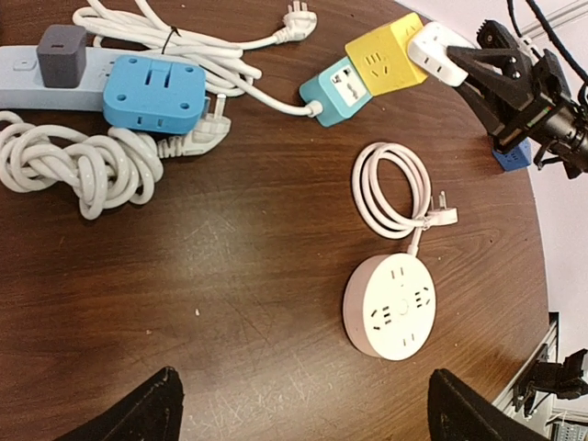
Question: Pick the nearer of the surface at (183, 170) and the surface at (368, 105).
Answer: the surface at (183, 170)

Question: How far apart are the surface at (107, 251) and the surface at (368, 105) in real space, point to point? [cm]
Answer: 29.9 cm

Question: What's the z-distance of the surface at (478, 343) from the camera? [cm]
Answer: 37.8 cm

